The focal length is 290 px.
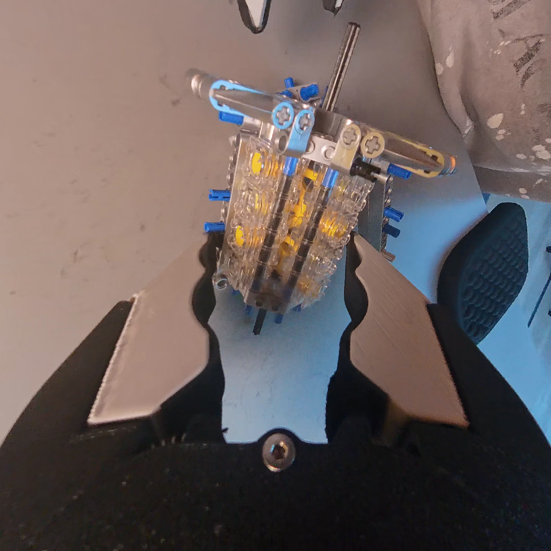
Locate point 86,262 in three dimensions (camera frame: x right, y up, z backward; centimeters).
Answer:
(-8.2, 0.6, -13.0)

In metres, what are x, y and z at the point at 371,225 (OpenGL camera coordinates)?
(0.050, 0.026, -0.146)

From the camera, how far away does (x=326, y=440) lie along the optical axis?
0.797ft

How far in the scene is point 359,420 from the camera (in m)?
0.061

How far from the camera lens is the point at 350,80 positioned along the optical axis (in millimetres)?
186

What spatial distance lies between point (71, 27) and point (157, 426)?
0.479ft

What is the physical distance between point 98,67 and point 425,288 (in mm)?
289

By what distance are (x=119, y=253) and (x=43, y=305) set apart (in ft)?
0.117

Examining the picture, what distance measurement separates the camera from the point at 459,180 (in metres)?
0.278

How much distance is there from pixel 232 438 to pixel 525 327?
50.1 cm

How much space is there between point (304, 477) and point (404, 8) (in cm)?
28.2

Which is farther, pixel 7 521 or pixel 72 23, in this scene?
pixel 72 23

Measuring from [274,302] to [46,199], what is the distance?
0.102 m

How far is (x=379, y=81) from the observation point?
0.200 m

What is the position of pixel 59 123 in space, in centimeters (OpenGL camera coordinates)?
(-8.5, 6.0, -11.6)

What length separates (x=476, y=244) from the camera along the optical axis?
0.947ft

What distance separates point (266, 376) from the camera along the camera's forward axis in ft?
0.646

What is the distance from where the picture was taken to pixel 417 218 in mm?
253

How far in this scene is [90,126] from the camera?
0.121 metres

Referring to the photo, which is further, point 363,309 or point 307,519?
point 363,309
